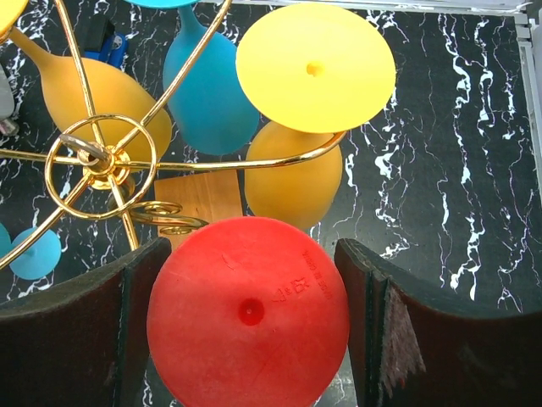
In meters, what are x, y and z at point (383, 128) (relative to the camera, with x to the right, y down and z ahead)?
(0.174, -0.122, 0.520)

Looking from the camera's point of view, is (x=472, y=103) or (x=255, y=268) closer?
(x=255, y=268)

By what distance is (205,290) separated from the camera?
0.347ft

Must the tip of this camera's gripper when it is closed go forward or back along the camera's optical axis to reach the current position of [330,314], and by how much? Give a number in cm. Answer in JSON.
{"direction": "back", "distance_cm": 4.1}

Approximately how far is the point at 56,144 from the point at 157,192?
12.23 inches

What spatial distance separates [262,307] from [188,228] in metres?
0.225

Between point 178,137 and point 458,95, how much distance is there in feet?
1.489

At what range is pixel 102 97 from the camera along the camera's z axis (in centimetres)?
25.2

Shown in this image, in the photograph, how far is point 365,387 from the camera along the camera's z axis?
90mm

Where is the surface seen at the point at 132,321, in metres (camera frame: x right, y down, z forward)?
(-0.039, 0.032, 0.092)

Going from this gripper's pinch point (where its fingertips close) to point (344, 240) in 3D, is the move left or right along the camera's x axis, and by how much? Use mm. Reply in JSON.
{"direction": "right", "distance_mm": 37}

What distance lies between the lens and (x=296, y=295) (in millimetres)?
108

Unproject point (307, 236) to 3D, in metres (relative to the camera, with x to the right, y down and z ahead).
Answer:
(0.013, 0.011, 0.116)

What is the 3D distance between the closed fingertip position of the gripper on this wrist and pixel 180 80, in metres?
0.095

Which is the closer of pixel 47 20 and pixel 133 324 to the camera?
pixel 133 324

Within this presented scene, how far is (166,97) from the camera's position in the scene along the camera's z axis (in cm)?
17.4

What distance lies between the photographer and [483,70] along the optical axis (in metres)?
0.546

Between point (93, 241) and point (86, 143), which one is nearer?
point (86, 143)

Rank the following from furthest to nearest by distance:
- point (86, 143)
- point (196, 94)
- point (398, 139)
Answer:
1. point (398, 139)
2. point (196, 94)
3. point (86, 143)

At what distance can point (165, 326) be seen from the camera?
0.102m

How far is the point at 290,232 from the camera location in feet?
0.378

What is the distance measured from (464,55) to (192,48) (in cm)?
51.8

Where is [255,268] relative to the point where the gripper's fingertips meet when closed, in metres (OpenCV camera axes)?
(0.003, 0.003, -0.040)

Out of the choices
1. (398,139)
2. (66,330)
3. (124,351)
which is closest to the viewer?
(66,330)

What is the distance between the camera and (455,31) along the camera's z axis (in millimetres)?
565

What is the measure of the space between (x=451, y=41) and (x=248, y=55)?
55.6cm

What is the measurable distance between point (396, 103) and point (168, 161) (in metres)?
0.371
